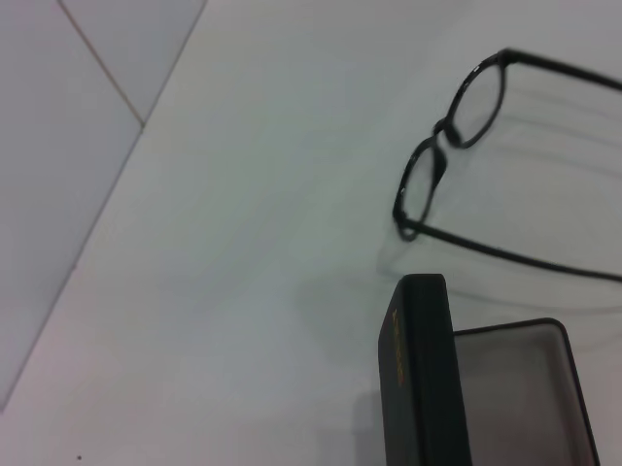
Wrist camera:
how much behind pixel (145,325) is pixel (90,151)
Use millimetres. 58 millimeters
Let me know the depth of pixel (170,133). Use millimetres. 486 millimeters
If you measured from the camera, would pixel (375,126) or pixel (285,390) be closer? pixel (285,390)
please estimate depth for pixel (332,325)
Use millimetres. 343 millimeters
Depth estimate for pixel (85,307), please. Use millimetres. 401 millimeters
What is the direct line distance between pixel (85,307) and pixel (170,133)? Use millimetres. 161 millimeters
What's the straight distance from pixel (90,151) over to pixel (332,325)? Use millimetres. 228 millimeters
